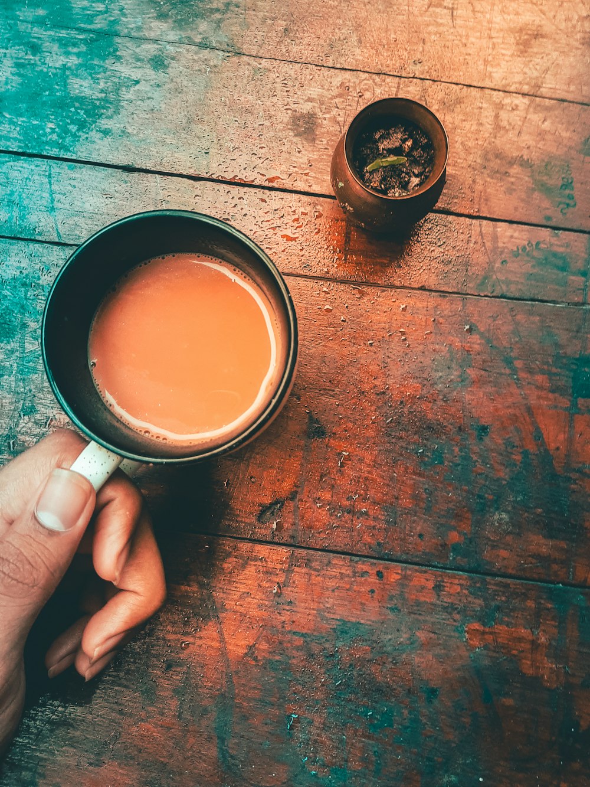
Q: Width of the cup of tea at x=169, y=340 greater than 21 centimetres? Reply YES or NO.
A: NO
Q: What width must the gripper clear to close on the dark green mug at x=88, y=297? Round it.
A: I'd say 9 centimetres.
Q: The mug rim at x=284, y=376 — how wide is it in reality? Round it.
A: Approximately 8 centimetres.
